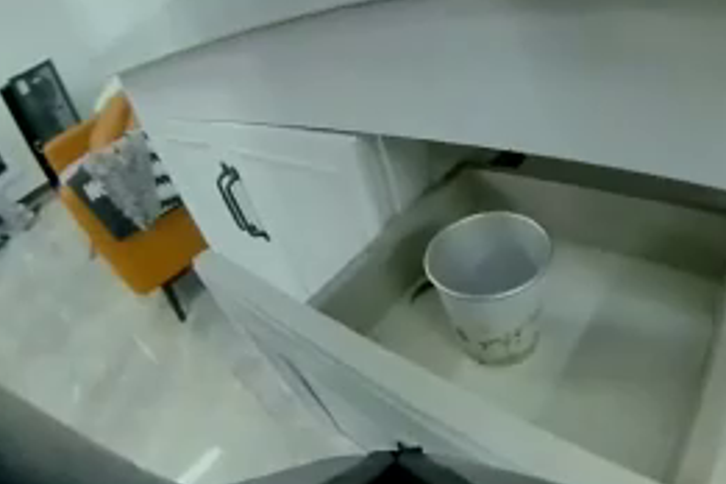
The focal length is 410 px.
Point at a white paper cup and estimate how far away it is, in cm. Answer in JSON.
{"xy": [490, 257], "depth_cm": 28.7}
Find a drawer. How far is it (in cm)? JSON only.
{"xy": [618, 407], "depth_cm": 23.3}
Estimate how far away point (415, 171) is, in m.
0.381
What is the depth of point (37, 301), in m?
1.642
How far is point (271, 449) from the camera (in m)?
0.852
